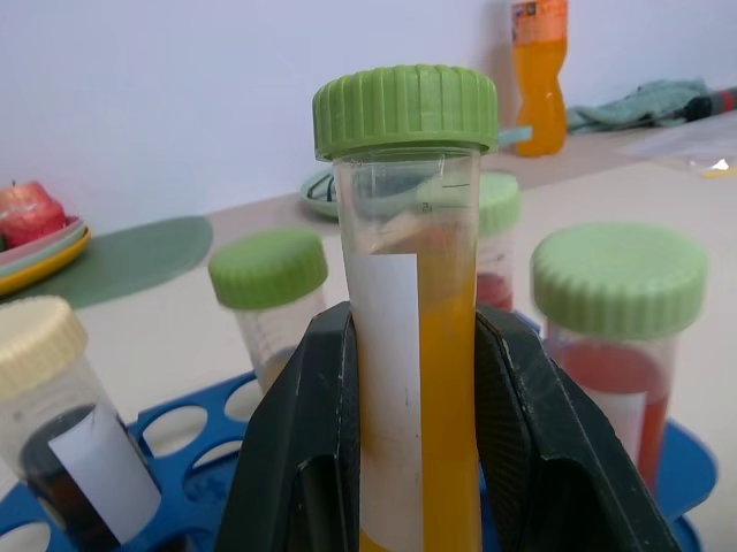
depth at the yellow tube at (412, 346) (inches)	3.1
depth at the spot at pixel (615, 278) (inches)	3.4
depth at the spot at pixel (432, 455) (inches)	3.3
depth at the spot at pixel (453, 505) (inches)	3.5
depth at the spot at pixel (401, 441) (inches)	3.3
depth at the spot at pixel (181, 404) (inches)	7.5
